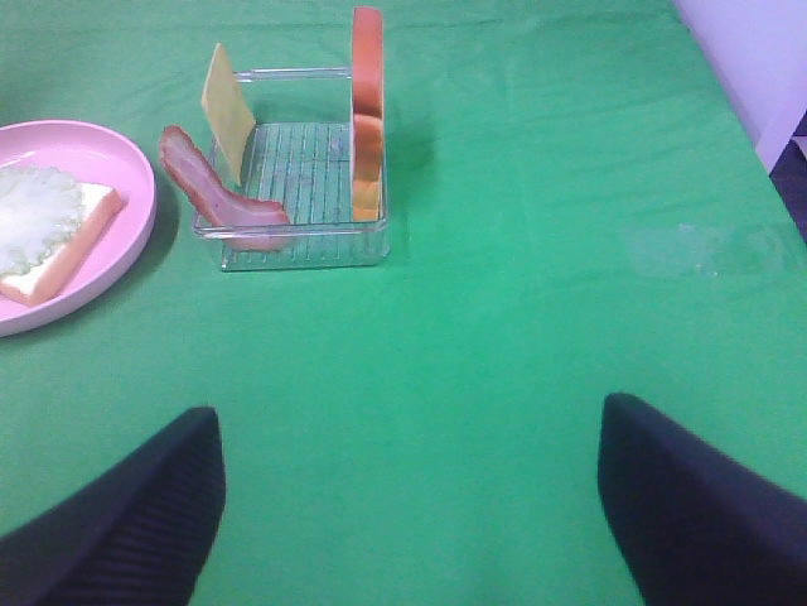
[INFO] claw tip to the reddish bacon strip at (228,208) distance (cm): 36
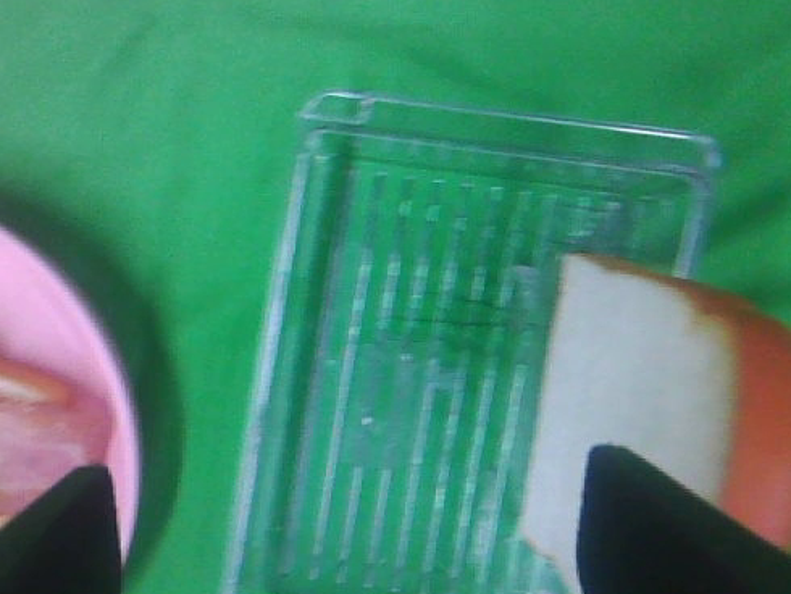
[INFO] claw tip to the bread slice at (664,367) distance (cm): 12
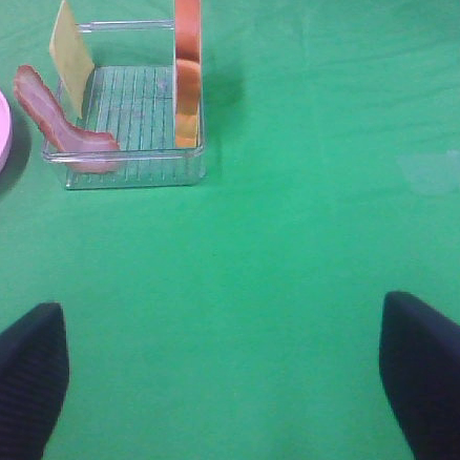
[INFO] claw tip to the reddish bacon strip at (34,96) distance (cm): 35
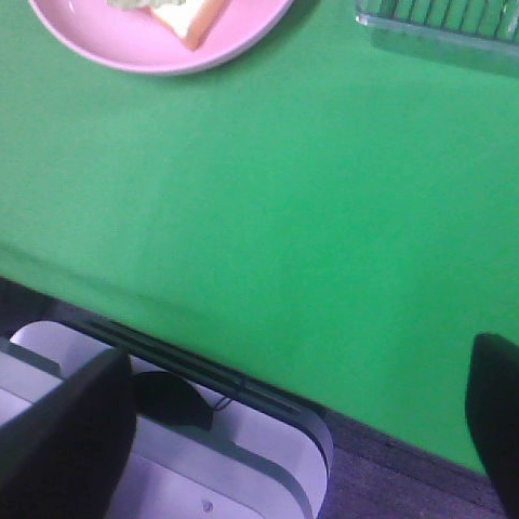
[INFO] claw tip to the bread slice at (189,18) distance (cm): 30
